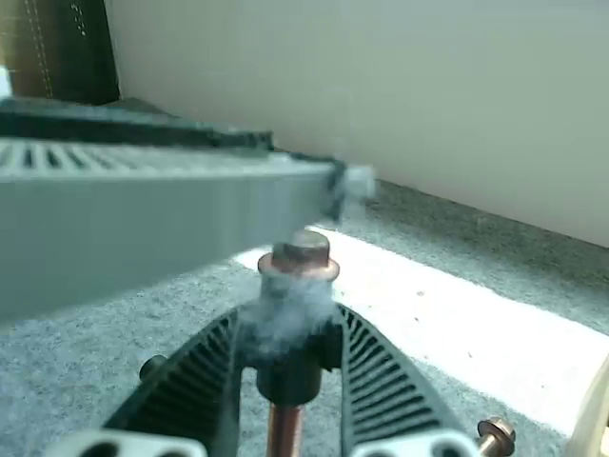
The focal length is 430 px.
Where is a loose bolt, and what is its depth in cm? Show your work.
Pixel: (496, 435)
Edge pixels: (480, 437), (515, 437)
Apparent size = 515 - 480 = 35 px
Real size ≈ 1.7 cm
Distance from the camera = focal length × real size / apparent size = 430 × 1.7 / 35 = 20.9 cm
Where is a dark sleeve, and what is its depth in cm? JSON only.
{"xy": [286, 374], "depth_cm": 11.2}
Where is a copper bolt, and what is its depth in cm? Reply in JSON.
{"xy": [302, 258], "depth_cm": 10.7}
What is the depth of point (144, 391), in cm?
8.4
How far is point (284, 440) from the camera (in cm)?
12.2
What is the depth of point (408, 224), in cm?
43.0
